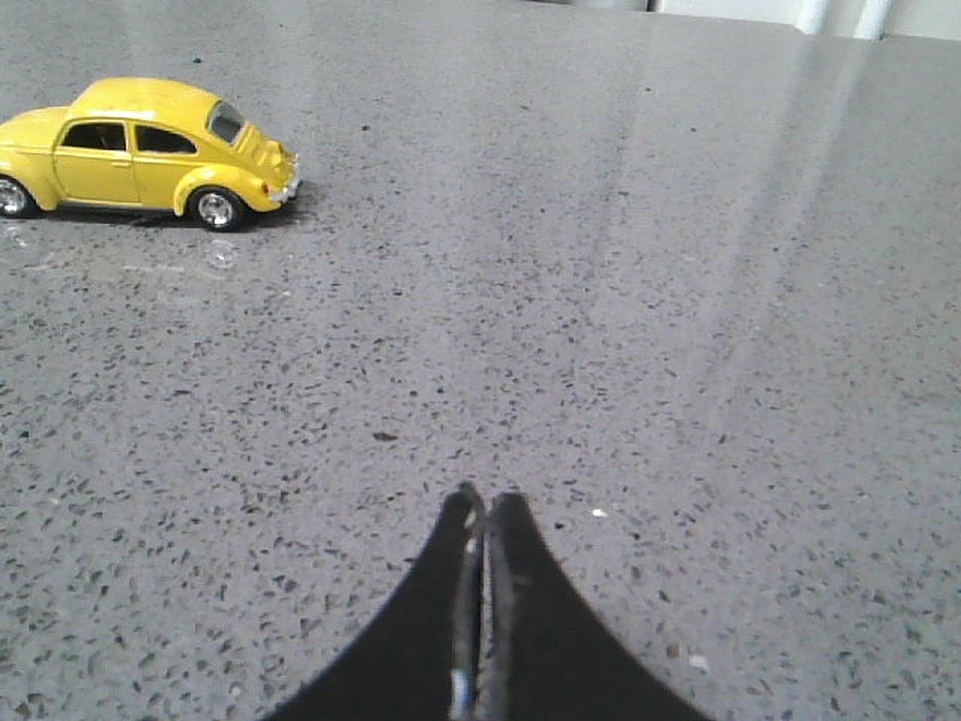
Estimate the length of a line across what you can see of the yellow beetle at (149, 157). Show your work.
True span ≈ 4.7 cm
Endpoints: (146, 210), (154, 78)
Span in pixels = sqrt((154 - 146)^2 + (210 - 78)^2) = 132 px
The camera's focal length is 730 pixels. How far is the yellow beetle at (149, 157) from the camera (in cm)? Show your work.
Depth = focal length * true span / span in pixels = 730 * 4.7 / 132 = 26.0 cm
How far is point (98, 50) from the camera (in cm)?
40.4
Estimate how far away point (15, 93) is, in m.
0.346
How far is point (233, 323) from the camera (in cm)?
22.1
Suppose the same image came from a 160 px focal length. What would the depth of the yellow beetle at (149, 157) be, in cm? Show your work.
Depth = focal length * true span / span in pixels = 160 * 4.7 / 132 = 5.7 cm
